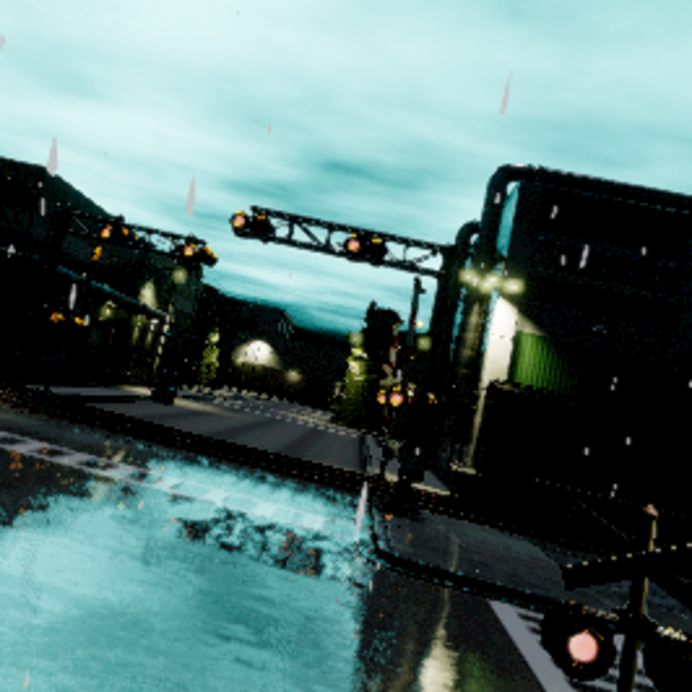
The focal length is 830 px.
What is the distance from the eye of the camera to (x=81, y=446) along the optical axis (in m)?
26.9

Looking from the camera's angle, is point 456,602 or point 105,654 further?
point 456,602

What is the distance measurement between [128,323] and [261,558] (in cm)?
4746

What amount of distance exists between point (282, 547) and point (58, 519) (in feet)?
16.9

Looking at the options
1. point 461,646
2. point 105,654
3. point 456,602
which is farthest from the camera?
point 456,602

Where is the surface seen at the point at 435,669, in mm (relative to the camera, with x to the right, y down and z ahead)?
(1202, 4581, 13187)

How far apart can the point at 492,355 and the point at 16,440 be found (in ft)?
73.4

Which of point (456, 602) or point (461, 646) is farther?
point (456, 602)

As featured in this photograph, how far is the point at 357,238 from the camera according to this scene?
28.9 metres

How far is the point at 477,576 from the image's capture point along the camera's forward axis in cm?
2023

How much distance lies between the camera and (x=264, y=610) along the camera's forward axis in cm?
1381

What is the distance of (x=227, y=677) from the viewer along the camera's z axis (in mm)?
10502

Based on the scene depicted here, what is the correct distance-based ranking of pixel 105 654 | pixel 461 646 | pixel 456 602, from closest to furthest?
1. pixel 105 654
2. pixel 461 646
3. pixel 456 602

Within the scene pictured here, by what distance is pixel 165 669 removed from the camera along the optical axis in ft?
33.4

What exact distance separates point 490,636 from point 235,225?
17112mm

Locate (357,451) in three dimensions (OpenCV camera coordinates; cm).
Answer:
(48, 694, 5973)

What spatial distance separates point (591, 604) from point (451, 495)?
17908 millimetres

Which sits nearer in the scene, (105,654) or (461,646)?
(105,654)

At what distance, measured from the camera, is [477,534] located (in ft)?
92.1

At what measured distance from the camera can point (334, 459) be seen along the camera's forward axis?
47.6m

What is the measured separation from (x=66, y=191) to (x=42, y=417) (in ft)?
58.4

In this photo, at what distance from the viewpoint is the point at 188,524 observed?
62.2ft

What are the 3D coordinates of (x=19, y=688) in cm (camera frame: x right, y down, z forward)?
(-328, 334, 860)
